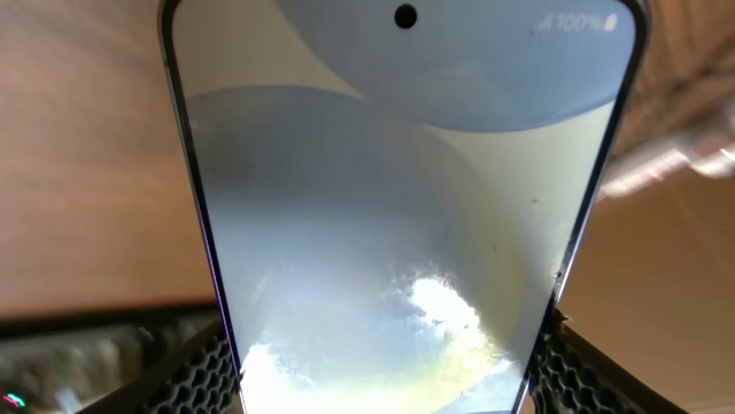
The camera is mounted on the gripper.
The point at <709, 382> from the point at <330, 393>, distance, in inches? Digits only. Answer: 38.6
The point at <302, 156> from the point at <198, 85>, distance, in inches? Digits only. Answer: 0.8
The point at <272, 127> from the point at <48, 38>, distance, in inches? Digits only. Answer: 3.7
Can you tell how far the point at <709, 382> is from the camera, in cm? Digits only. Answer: 73.3
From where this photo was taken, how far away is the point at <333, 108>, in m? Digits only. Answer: 0.063
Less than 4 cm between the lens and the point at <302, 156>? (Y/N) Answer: N
